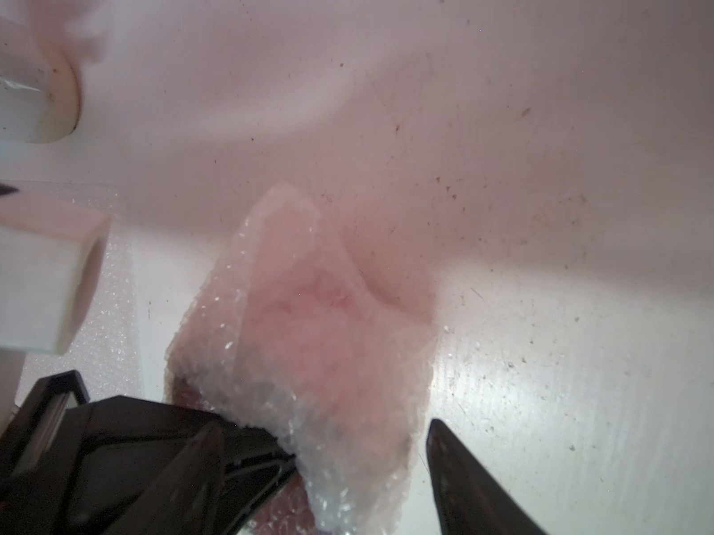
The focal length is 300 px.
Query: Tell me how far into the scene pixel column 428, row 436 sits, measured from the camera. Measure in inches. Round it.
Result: 4 inches
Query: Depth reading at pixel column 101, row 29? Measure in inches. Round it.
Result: 9 inches
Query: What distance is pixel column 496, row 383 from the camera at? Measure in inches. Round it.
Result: 7 inches
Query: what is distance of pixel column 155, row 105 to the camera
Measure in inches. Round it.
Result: 9 inches
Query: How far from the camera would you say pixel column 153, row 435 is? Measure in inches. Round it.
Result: 4 inches
